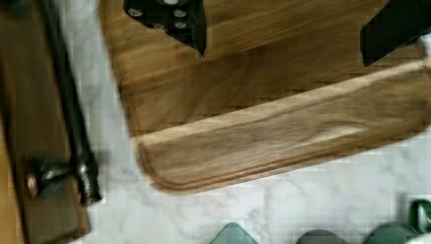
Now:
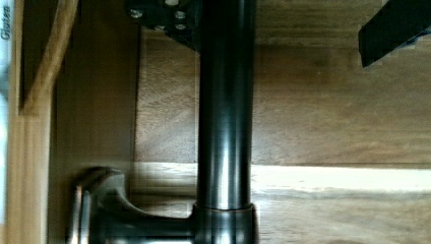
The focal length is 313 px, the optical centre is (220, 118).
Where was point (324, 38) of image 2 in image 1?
[290, 33]
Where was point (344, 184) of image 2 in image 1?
[320, 95]
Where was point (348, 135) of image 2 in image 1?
[314, 73]
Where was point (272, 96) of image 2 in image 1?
[275, 66]
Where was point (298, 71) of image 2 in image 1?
[283, 52]
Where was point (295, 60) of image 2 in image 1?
[280, 47]
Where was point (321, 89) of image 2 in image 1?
[296, 56]
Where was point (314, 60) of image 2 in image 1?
[288, 44]
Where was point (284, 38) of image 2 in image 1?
[272, 39]
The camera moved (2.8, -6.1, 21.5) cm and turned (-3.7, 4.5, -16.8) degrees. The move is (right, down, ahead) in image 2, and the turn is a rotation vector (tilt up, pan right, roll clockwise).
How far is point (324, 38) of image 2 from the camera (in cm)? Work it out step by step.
Same point in image 1: (290, 33)
Lens distortion: small
Corrected for the turn = (290, 33) rotated by (3.7, -4.5, 16.8) degrees = (290, 33)
Shift in x = 290 − 324 = -34 px
Pixels from centre = 290 − 220 = 70 px
Depth = (focal length × move right − pixels from centre × move ahead) ÷ shift = (313 × 2.8 − 70 × 21.5) ÷ (-34) = (876.4 − 1505) ÷ (-34) = -628.6 ÷ (-34) = 18.5 cm
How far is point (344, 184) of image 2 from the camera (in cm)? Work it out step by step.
Same point in image 1: (320, 95)
Lens distortion: small
Corrected for the turn = (320, 95) rotated by (3.7, -4.5, 16.8) degrees = (299, 101)
Shift in y = 101 − 184 = -83 px
Pixels from centre = 101 − 118 = -17 px
Depth = (focal length × move down − pixels from centre × move ahead) ÷ shift = (313 × (-6.1) − (-17) × 21.5) ÷ (-83) = (-1909.3 − (-365.5)) ÷ (-83) = -1543.8 ÷ (-83) = 18.6 cm
